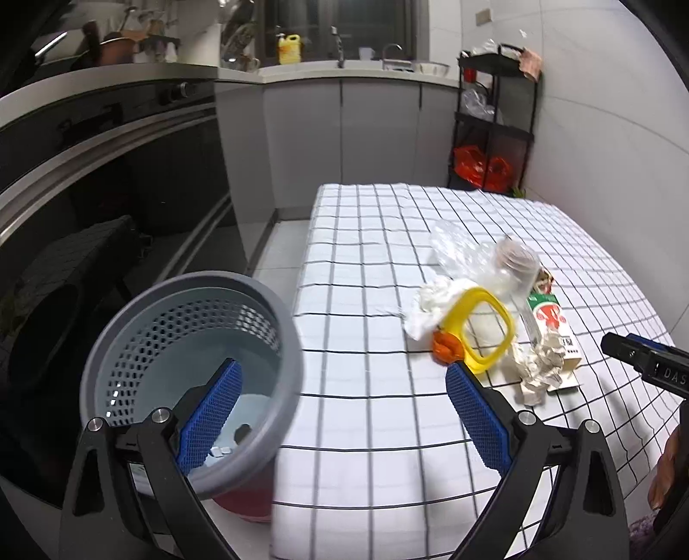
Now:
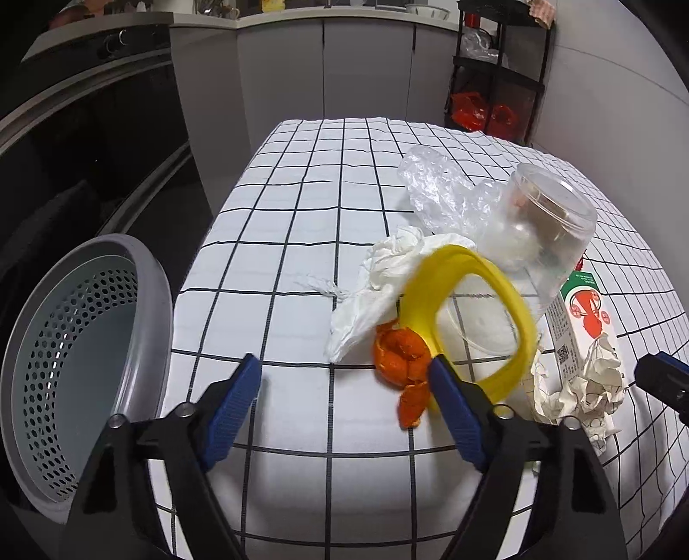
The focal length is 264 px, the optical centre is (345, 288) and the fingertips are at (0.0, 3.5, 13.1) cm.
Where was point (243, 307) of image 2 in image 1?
[347, 323]
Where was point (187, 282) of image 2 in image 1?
[300, 309]
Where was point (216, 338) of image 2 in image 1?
[335, 341]
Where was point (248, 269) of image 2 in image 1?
[343, 302]
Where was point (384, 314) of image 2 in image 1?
[436, 324]
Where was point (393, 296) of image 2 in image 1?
[440, 314]
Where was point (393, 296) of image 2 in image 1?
[441, 314]
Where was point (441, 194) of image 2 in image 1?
[456, 253]
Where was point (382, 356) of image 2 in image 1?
[437, 346]
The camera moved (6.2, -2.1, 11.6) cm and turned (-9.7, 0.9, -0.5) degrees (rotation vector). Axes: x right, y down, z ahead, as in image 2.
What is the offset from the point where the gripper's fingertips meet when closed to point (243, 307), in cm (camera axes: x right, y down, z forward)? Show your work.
Same point in image 1: (347, 323)
Lens distortion: small
With the camera's turn undone = (347, 323) rotated by (9.7, -0.9, 0.5) degrees = (343, 278)
Parallax in x = 343 - 243 = 100 px
Pixels from centre = 343 - 345 = -2 px
Depth = (focal length * move right - pixels from centre * move ahead) / parallax = (264 * 6.2 - (-2) * 11.6) / 100 = (1636.8 - (-23.2)) / 100 = 1660 / 100 = 16.6 cm
Right of the camera ~ -6.7 cm
Down from the camera ~ 1.2 cm
From the fingertips = (right, down, depth) - fingertips = (-6.7, 1.2, 16.6) - (0.0, 3.5, 13.1) = (-6.7, -2.3, 3.5) cm
If I closed now, would that point be between the fingertips? no
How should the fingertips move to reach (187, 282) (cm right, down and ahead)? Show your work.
Same point in image 1: (300, 309)
Lens distortion: too large to triangulate
Depth ~ 16.8 cm
Right of the camera ~ -11.5 cm
Down from the camera ~ -0.5 cm
From the fingertips = (right, down, depth) - fingertips = (-11.5, -0.5, 16.8) - (0.0, 3.5, 13.1) = (-11.5, -4.0, 3.7) cm
If I closed now, would that point be between the fingertips? no
